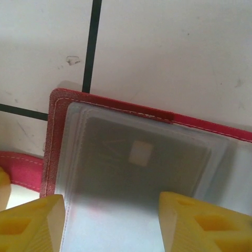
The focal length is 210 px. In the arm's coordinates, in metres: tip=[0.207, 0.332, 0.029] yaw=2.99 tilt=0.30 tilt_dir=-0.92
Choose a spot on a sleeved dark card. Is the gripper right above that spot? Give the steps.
Sleeved dark card: at (148, 157)
Spot straight below the gripper: (115, 192)
Error right in the picture ≈ 0.016 m
Error up in the picture ≈ 0.020 m
Picture right, in the arm's axes = (cos(yaw), sin(yaw)) = (cos(2.99), sin(2.99)) = (-0.989, 0.151)
Picture up, in the arm's axes = (-sin(yaw), cos(yaw)) = (-0.151, -0.989)
Move = error right · picture right + error up · picture up = 0.016 · (-0.989, 0.151) + 0.020 · (-0.151, -0.989) = (-0.019, -0.017) m
Target = tip + move = (0.207, 0.332) + (-0.019, -0.017) = (0.188, 0.315) m
Length of the move = √((-0.019)² + (-0.017)²) = 0.025 m
Lined up (within 0.02 m)? 0.025 ≥ 0.02, so no
